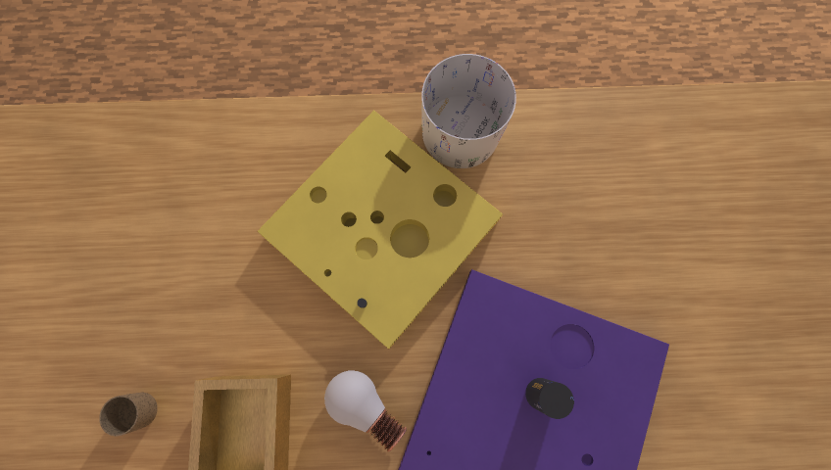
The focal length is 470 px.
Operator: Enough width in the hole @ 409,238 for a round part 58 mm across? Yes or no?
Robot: No
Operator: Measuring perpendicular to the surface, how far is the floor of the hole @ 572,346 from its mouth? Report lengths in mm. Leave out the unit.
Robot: 3
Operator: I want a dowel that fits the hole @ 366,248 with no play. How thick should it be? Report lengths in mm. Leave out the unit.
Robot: 21
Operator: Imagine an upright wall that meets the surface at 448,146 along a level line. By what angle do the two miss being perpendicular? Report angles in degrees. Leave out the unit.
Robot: 89
